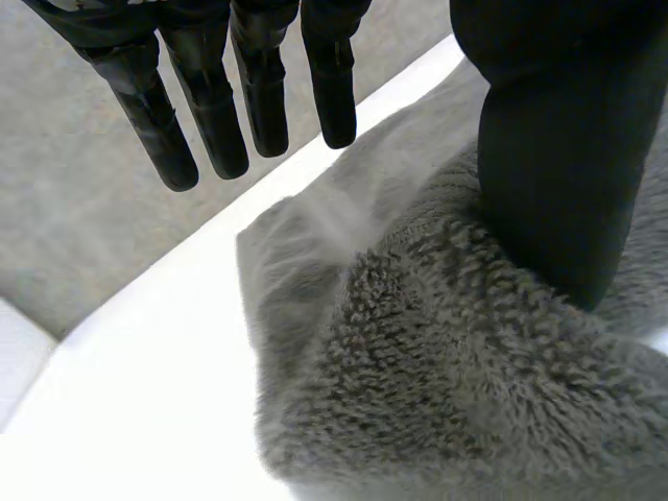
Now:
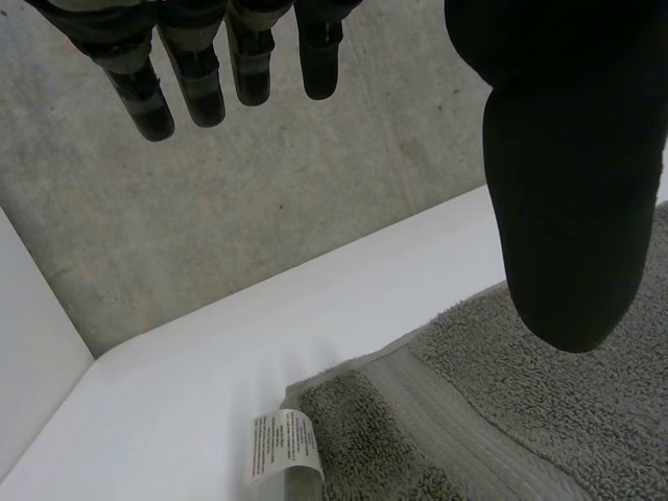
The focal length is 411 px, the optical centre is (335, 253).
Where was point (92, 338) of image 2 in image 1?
[51, 322]
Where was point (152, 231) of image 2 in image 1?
[72, 197]
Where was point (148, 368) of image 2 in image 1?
[100, 337]
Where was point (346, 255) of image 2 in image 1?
[284, 170]
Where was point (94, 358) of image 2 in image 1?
[58, 341]
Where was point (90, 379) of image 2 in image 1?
[53, 362]
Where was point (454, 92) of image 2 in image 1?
out of view
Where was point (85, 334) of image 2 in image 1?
[41, 321]
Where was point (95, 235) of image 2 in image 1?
[10, 217]
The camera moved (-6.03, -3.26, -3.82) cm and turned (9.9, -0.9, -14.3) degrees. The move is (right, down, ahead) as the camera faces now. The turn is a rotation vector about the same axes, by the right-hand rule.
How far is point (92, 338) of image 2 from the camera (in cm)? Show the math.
Match in image 1: (51, 322)
Lens distortion: small
With the camera's turn undone = (51, 322) rotated by (-9.9, 0.9, 14.3) degrees = (35, 321)
Disparity in x = 35 - 92 = -57 px
Pixels from centre = 35 - 335 = -300 px
Depth = (focal length * move right - pixels from centre * move ahead) / disparity = (411 * (-6.03) - (-300) * (-3.82)) / (-57) = (-2478.33 - 1146) / (-57) = -3624.33 / (-57) = 63.6 cm
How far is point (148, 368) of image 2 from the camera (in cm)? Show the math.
Match in image 1: (100, 337)
Lens distortion: small
With the camera's turn undone = (100, 337) rotated by (-9.9, 0.9, 14.3) degrees = (77, 349)
Disparity in x = 77 - 148 = -71 px
Pixels from centre = 77 - 335 = -258 px
Depth = (focal length * move right - pixels from centre * move ahead) / disparity = (411 * (-6.03) - (-258) * (-3.82)) / (-71) = (-2478.33 - 985.56) / (-71) = -3463.89 / (-71) = 48.8 cm
